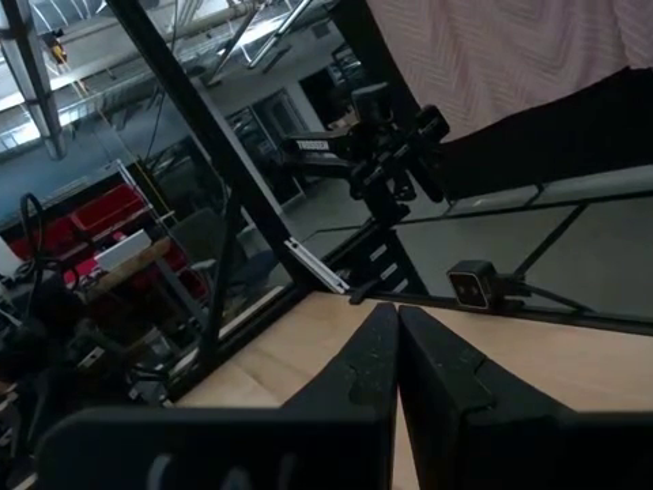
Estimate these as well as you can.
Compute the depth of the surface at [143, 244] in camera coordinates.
96.9 in.
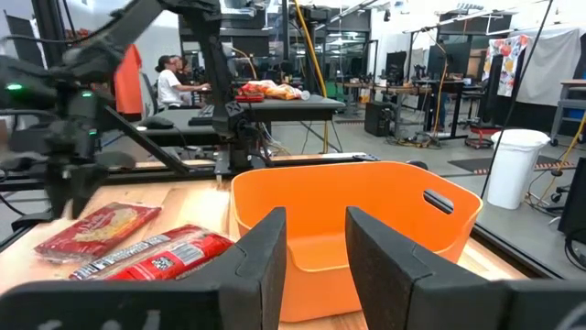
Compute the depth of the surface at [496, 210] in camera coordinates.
96.5 in.
